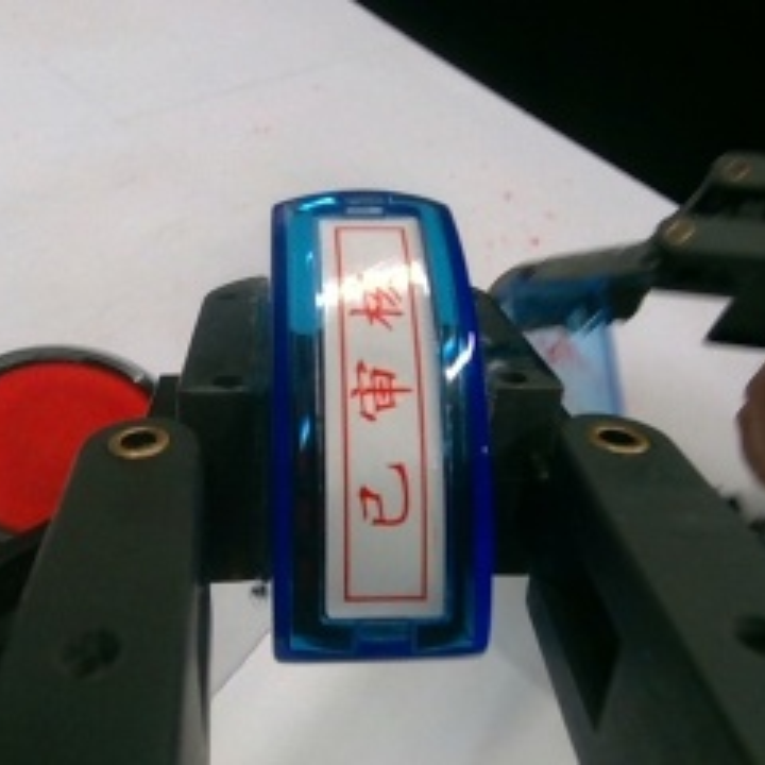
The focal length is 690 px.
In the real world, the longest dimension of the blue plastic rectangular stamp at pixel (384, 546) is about 6 centimetres.
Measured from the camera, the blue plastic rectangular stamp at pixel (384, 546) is 8 centimetres away.
